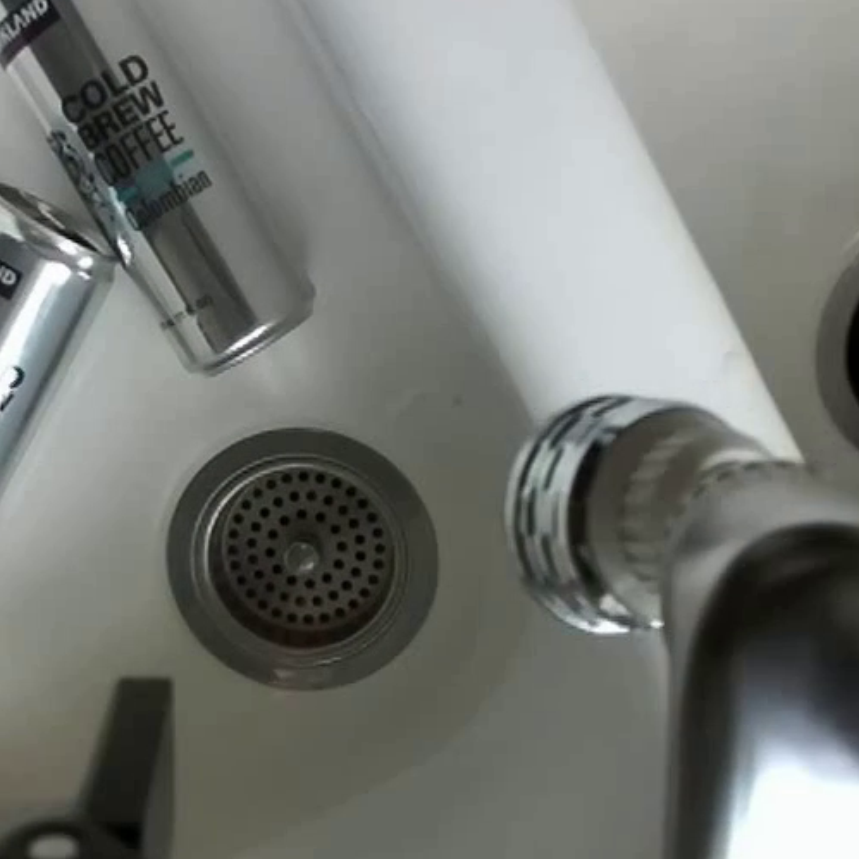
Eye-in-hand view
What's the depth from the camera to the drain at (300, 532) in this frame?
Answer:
The camera is 53.6 cm from the drain at (300, 532).
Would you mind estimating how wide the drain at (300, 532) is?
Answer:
My estimate is 11.4 cm.
